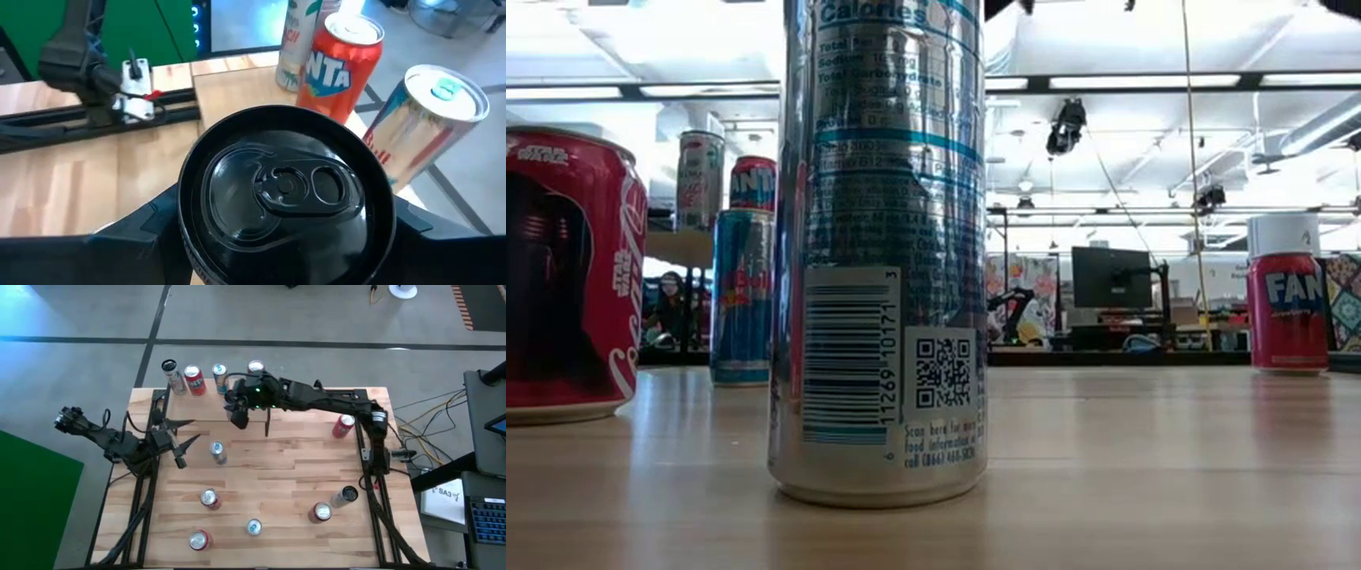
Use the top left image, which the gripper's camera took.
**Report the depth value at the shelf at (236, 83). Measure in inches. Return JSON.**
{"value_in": 14.2}

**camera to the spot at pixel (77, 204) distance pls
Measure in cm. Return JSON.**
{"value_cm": 38.5}

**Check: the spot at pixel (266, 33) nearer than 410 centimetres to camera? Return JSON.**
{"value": true}

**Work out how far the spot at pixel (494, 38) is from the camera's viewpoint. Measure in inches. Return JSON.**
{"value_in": 101.4}

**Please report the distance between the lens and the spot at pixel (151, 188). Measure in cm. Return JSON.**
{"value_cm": 41.0}

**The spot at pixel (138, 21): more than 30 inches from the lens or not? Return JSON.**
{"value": true}

